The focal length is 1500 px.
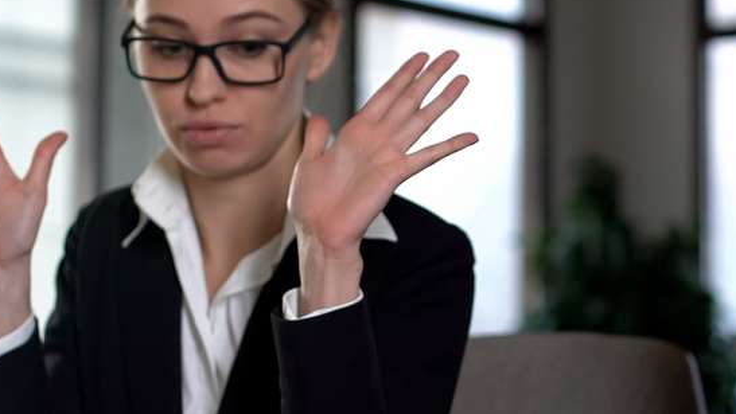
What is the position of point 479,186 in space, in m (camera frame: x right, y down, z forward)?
(0.56, -0.11, 7.57)

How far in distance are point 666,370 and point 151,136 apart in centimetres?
413

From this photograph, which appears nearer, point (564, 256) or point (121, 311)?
point (121, 311)

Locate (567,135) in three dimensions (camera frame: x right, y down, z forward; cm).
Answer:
(107, -39, 805)

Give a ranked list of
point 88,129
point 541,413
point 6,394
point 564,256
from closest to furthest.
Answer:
1. point 6,394
2. point 541,413
3. point 88,129
4. point 564,256

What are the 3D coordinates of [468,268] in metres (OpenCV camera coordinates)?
(0.11, 0.07, 1.62)

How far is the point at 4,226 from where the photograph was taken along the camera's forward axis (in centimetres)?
153

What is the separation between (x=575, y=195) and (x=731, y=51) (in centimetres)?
118

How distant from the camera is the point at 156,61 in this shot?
167 cm

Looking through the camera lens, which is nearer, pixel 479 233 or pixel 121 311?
pixel 121 311

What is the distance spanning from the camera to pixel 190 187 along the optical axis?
177cm

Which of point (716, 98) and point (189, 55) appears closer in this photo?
point (189, 55)

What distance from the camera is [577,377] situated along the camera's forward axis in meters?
1.84

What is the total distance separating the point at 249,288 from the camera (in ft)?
5.38

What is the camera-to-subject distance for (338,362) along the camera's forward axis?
1.32m

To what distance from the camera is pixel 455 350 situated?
156cm

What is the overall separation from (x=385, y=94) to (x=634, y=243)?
5976 millimetres

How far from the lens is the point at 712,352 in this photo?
686cm

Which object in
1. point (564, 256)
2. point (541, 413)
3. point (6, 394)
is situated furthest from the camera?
point (564, 256)

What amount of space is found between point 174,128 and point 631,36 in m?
6.74

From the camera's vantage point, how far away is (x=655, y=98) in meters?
8.00

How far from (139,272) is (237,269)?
0.39 feet

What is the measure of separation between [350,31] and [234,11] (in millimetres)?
5130
